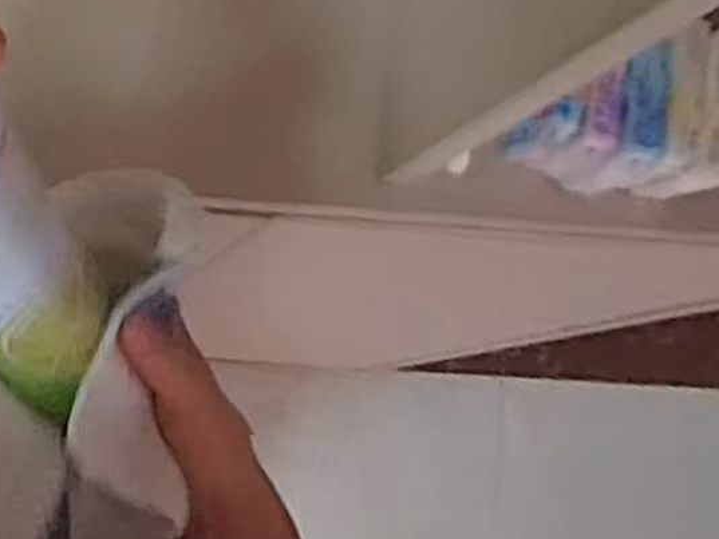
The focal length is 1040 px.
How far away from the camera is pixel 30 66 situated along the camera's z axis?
0.536 meters

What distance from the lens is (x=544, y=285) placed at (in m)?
1.089

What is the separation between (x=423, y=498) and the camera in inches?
68.78

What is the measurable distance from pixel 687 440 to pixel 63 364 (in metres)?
1.782

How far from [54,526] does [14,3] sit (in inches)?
11.61

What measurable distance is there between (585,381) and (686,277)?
820 millimetres

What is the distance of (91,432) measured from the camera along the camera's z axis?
35.2 centimetres

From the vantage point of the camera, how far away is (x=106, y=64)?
54.6cm

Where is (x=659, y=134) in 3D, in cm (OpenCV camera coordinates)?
(13.5, -6.2, 58.0)

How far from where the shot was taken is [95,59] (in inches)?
21.49

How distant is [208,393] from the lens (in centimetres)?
42.9

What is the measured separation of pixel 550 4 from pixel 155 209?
194 millimetres

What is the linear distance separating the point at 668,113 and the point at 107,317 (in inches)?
13.30

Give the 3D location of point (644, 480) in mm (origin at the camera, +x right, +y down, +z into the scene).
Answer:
(468, 376, 2007)

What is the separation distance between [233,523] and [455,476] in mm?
1316

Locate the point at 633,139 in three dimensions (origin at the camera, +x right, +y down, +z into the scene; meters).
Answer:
(0.123, -0.060, 0.575)

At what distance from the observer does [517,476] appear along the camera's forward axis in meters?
1.762

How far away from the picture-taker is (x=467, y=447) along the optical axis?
169.0 centimetres
